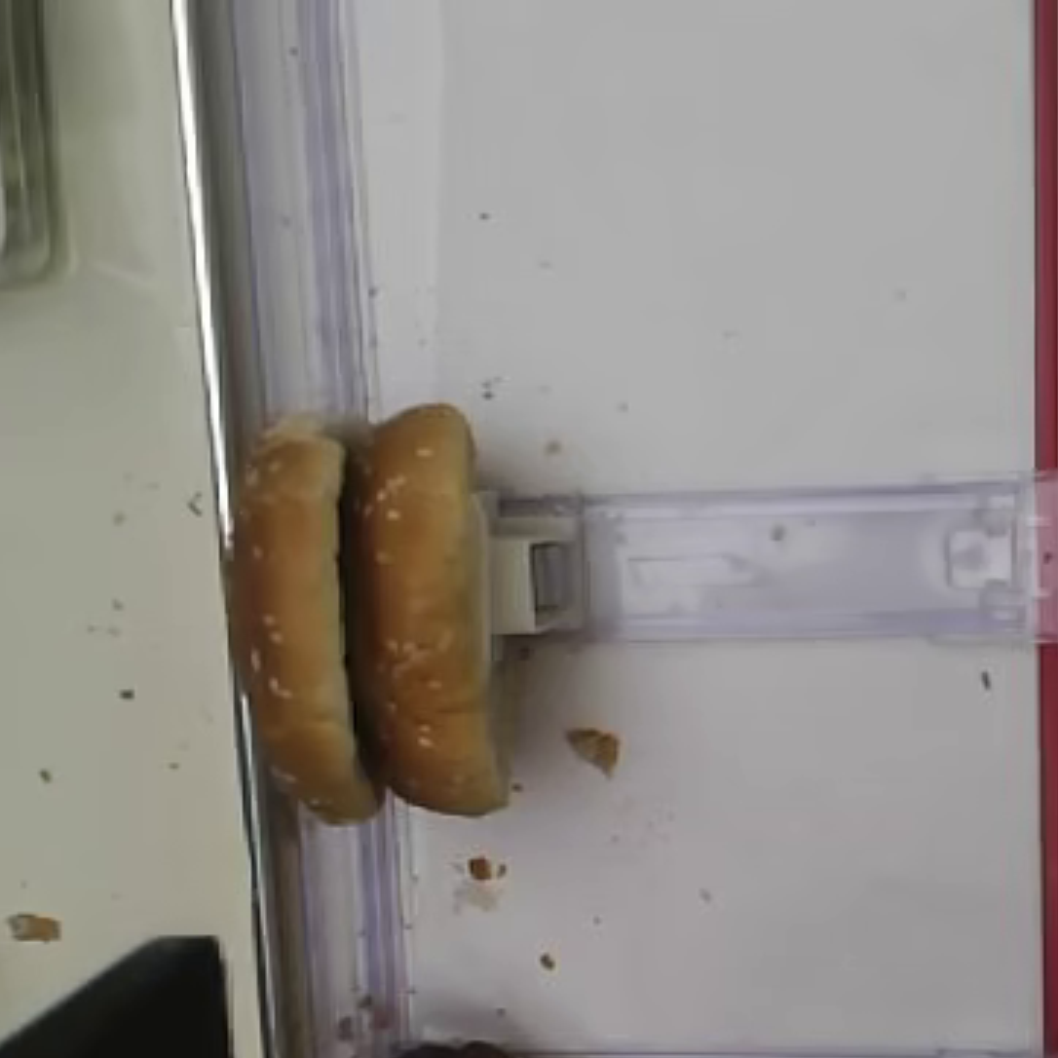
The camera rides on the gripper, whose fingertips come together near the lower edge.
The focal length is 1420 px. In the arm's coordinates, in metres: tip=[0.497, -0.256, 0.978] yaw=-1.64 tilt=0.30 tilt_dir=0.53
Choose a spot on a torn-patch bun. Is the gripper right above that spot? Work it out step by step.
Torn-patch bun: pixel (287, 512)
Where the gripper would land: (877, 678)
Gap right in the picture ≈ -0.098 m
Gap up in the picture ≈ 0.039 m
Picture right, in the arm's axes = (cos(yaw), sin(yaw)) = (cos(-1.64), sin(-1.64)) = (-0.069, -0.998)
Picture up, in the arm's axes = (-sin(yaw), cos(yaw)) = (0.998, -0.069)
Move = gap right × picture right + gap up × picture up = -0.098 × (-0.069, -0.998) + 0.039 × (0.998, -0.069) = (0.046, 0.095) m
Goal = tip + move = (0.497, -0.256) + (0.046, 0.095) = (0.543, -0.161) m
Length of the move = √(0.046² + 0.095²) = 0.106 m
Lined up (within 0.02 m)? 0.106 ≥ 0.02, so no
